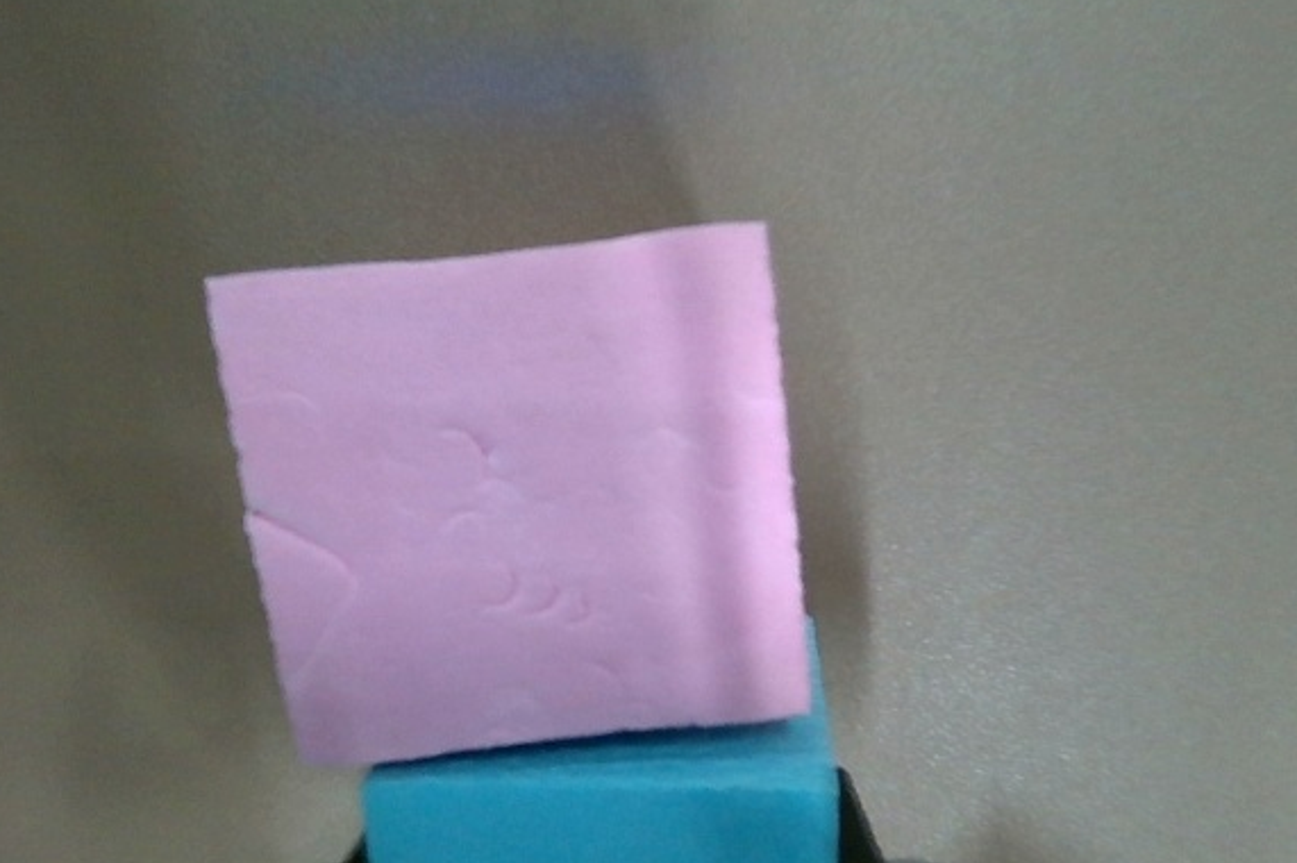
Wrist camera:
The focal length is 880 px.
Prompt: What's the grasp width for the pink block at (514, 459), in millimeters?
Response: I'd say 63 millimeters.

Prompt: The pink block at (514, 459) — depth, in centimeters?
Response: Its depth is about 10 centimeters.

